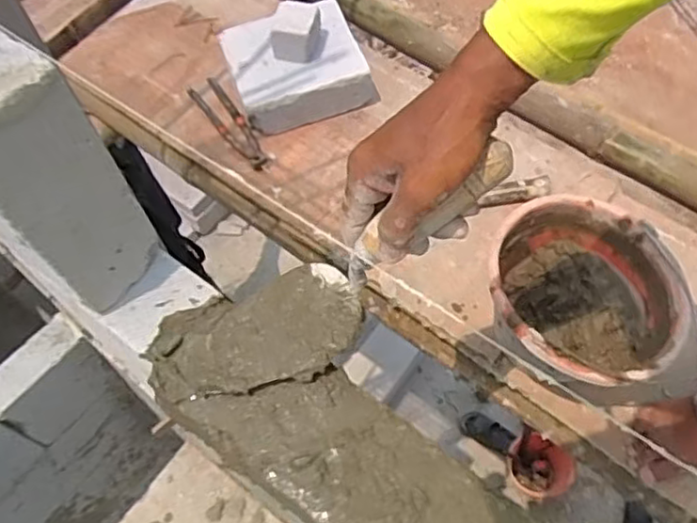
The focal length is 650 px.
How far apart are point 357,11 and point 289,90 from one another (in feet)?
1.034

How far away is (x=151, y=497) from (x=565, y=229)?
2.252 feet

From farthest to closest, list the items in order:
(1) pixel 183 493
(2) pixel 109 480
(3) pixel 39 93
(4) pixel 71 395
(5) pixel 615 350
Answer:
(2) pixel 109 480, (4) pixel 71 395, (1) pixel 183 493, (5) pixel 615 350, (3) pixel 39 93

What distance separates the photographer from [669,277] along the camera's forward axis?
2.556ft

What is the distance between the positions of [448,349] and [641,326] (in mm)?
264

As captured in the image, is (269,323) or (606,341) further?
(606,341)

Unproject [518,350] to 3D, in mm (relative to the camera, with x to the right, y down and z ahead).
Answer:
(232, 121, 877)

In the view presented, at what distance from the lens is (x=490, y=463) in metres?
2.701

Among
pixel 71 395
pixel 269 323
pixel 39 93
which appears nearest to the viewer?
pixel 39 93

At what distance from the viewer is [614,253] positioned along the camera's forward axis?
853mm

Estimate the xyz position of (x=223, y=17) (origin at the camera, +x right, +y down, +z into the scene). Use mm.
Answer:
(-244, -478, 1288)

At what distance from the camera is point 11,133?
0.356 metres

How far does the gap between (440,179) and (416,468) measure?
0.199 metres

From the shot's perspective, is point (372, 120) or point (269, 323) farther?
point (372, 120)

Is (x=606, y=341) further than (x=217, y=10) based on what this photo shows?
No

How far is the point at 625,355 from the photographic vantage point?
2.657 ft

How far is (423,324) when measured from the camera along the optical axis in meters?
0.947

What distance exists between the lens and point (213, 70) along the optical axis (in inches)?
47.79

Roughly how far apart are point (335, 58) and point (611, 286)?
0.574 meters

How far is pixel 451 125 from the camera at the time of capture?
366 mm

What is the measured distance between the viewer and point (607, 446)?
2.768ft

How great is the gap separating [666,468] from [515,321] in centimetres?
28.6

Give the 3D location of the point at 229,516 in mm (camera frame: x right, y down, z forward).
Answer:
(-164, 353, 908)
